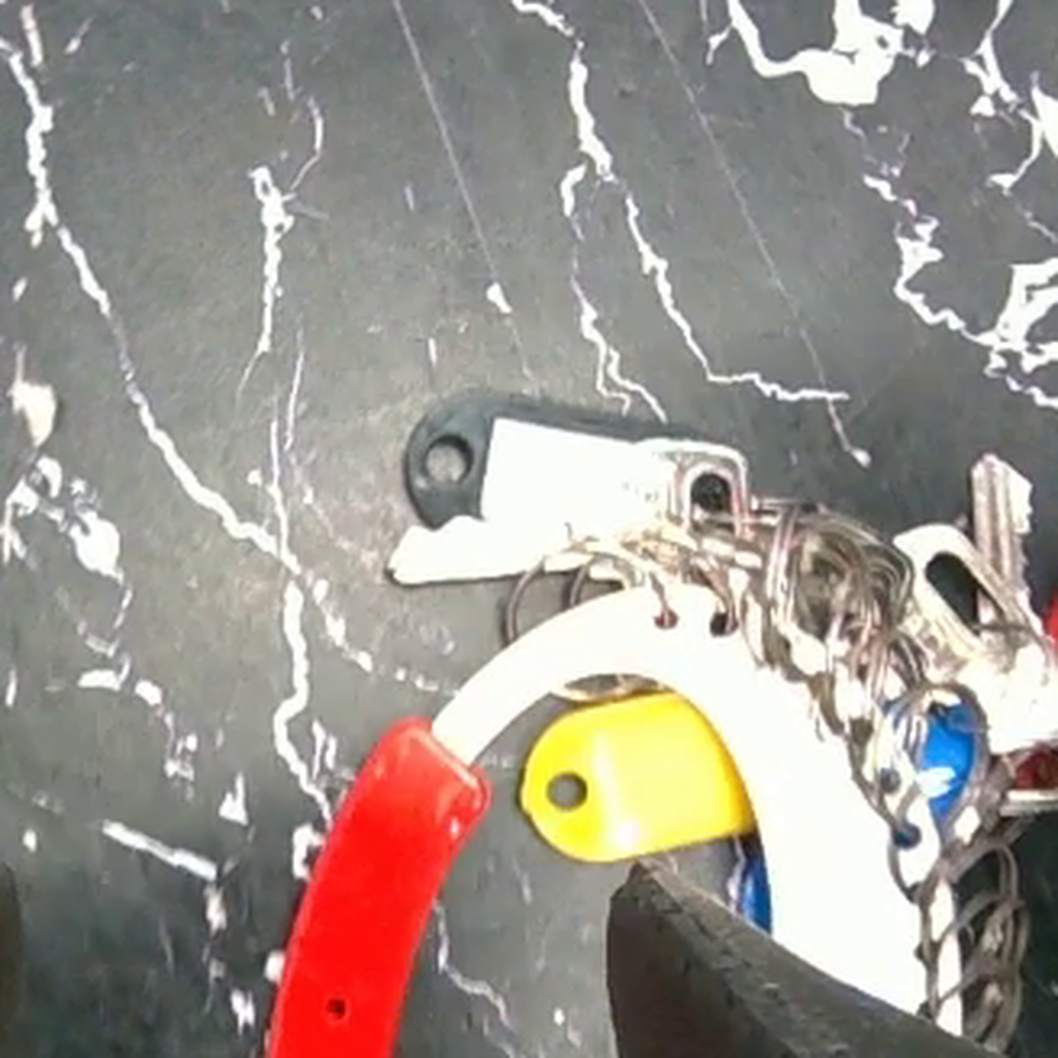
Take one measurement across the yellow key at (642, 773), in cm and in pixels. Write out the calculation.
Actual size ≈ 3.0 cm
Edges: (520, 801), (728, 755)
Apparent size = √((728 - 520)² + (801 - 755)²) = 213 px
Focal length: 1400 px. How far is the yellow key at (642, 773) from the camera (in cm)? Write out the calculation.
Depth = focal length · actual size / apparent size = 1400 · 3.0 / 213 = 19.7 cm
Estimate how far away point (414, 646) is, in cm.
20.3
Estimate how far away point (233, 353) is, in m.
0.20
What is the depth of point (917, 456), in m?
0.21
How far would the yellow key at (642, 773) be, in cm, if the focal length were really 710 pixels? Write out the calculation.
Depth = focal length · actual size / apparent size = 710 · 3.0 / 213 = 10.0 cm
